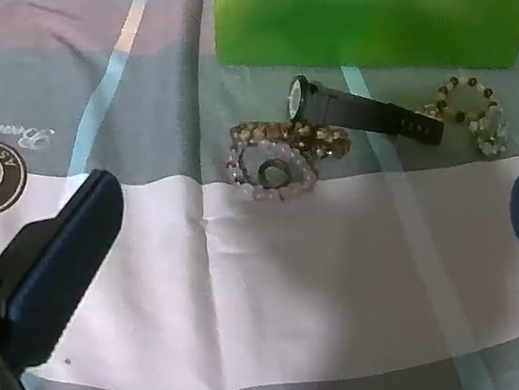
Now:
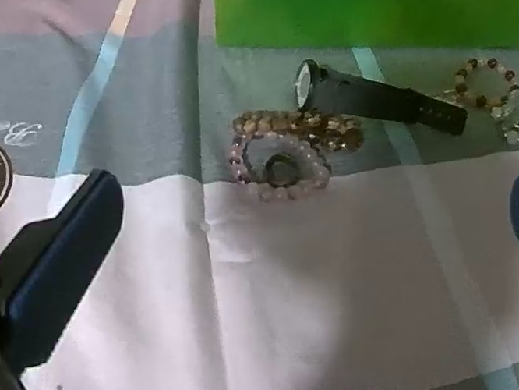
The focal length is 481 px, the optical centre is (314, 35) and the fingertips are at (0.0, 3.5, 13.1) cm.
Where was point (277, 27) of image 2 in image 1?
[273, 46]
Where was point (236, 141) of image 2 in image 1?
[232, 147]
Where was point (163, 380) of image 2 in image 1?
[165, 361]
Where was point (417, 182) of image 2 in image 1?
[397, 187]
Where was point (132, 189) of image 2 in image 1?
[137, 188]
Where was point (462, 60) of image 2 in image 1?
[444, 78]
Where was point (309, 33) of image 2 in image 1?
[302, 52]
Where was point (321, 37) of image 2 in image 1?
[313, 55]
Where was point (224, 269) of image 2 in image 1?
[220, 260]
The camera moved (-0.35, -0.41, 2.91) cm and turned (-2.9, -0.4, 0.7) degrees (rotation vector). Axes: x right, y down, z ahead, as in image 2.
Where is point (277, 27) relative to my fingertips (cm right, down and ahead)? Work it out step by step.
Match in image 1: (273, 46)
Lens distortion: small
Without the rotation = (273, 46) rotated by (2.9, 0.4, -0.7) degrees = (276, 22)
Shift in y = 22 - 27 = -5 px, too small to triangulate
Estimated depth ≈ 35.9 cm
Right of the camera = (x - centre x) × depth / focal length = (277 - 314) × 35.9 / 481 = -2.8 cm
Down from the camera = (y - centre y) × depth / focal length = (27 - 35) × 35.9 / 481 = -0.6 cm
From the fingertips = (right, down, depth) - fingertips = (-2.8, -0.6, 35.9) - (0.0, 3.5, 13.1) = (-2.8, -4.1, 22.8) cm
Is that point where the fingertips would close? no
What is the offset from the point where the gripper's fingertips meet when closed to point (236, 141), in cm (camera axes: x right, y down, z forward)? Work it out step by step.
Match in image 1: (232, 147)
Lens distortion: too large to triangulate
Estimated depth ≈ 27.6 cm
Right of the camera ≈ -4.6 cm
Down from the camera ≈ 6.2 cm
From the fingertips = (right, down, depth) - fingertips = (-4.6, 6.2, 27.6) - (0.0, 3.5, 13.1) = (-4.6, 2.7, 14.5) cm
Is that point where the fingertips would close? no
